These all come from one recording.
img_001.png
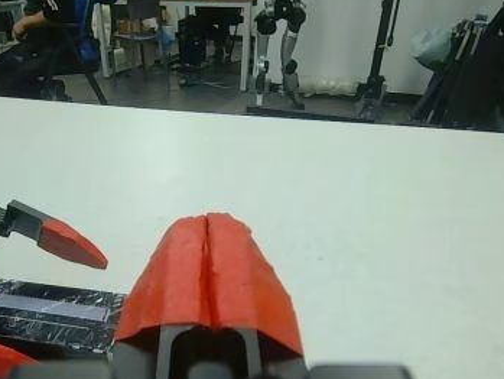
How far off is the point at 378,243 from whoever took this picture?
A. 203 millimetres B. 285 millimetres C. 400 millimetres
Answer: C
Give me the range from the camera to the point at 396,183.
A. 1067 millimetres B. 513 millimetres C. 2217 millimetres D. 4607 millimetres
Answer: B
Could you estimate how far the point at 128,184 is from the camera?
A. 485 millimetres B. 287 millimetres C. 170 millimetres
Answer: A
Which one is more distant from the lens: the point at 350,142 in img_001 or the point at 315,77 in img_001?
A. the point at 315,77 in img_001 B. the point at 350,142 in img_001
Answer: A
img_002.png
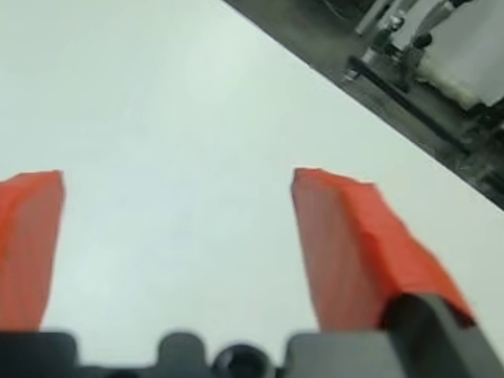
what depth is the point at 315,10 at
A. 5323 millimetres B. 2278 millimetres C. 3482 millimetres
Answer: C
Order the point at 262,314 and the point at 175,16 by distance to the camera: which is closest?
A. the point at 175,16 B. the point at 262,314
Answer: B
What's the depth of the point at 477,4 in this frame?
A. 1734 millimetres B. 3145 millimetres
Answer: B
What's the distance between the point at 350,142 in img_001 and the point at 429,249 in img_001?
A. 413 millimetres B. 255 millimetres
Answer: B
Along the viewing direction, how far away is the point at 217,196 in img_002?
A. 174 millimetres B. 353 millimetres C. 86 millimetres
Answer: B
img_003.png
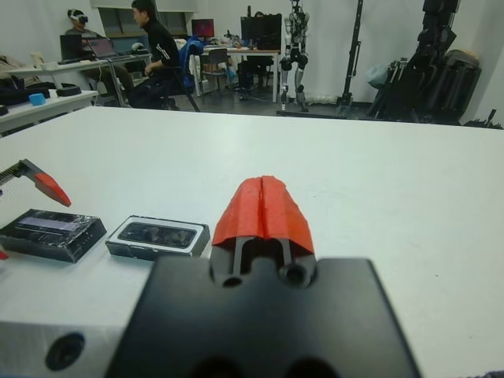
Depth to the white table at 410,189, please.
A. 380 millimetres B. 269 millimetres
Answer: A
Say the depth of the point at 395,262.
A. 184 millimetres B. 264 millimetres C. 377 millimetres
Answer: B
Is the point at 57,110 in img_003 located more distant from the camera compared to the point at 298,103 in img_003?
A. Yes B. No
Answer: B
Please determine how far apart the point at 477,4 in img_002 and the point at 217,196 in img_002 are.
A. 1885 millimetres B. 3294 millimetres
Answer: B
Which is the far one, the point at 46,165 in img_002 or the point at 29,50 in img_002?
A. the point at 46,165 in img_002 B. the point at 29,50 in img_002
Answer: B
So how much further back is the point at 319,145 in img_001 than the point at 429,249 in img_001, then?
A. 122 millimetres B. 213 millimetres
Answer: B
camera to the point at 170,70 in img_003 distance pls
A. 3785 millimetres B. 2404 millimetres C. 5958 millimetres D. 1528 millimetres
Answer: B
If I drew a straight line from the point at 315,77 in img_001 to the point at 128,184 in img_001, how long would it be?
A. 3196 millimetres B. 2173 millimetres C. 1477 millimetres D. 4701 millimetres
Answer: A
